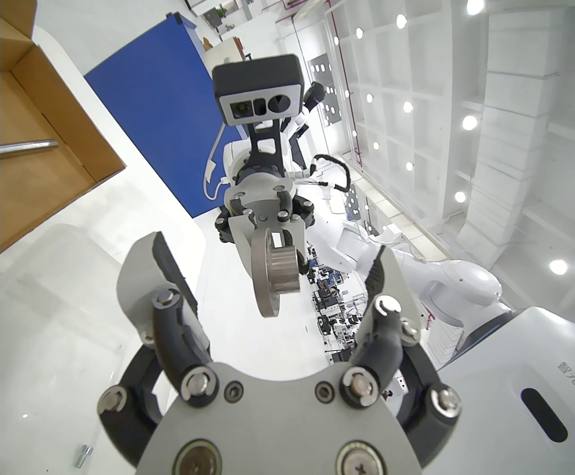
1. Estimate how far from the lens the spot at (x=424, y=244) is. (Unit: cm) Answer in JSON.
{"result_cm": 551.8}
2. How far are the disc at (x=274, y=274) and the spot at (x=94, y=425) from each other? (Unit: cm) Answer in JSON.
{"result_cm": 30.4}
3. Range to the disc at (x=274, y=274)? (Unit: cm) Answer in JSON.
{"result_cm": 13.6}
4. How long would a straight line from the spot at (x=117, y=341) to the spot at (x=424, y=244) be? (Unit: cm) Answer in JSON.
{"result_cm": 658.7}
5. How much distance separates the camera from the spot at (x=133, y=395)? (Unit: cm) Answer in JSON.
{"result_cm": 6.9}
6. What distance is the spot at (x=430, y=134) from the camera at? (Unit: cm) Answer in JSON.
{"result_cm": 462.1}
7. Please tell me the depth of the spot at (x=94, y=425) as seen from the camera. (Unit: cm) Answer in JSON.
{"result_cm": 22.7}
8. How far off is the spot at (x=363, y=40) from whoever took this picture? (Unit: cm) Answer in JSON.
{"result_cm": 507.5}
